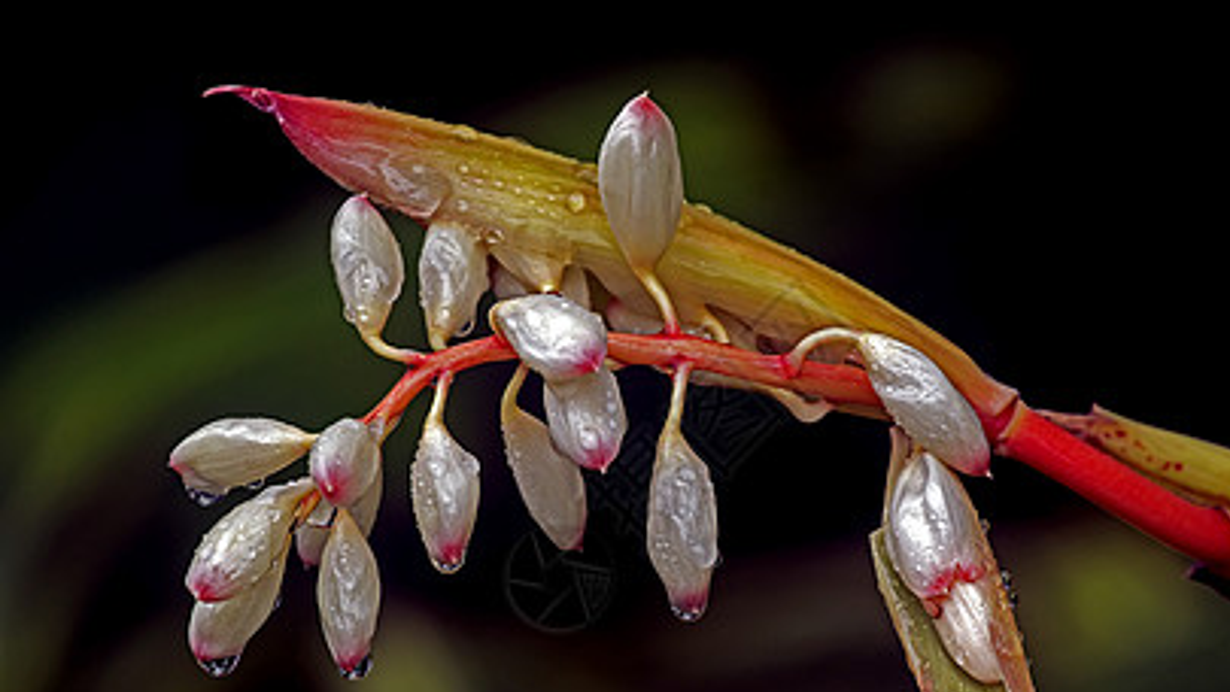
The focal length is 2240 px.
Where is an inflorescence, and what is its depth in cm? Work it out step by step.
Position in the image: (566, 435)
Edges: (171, 453), (973, 411)
Size in pixels = sqrt((973 - 171)^2 + (453 - 411)^2) = 803 px
Physical size: about 9.5 cm
Distance from the camera = focal length * physical size / size in pixels = 2240 * 9.5 / 803 = 26.5 cm
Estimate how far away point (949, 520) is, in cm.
26.5
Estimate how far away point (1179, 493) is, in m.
0.30
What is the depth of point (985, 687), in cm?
26.8
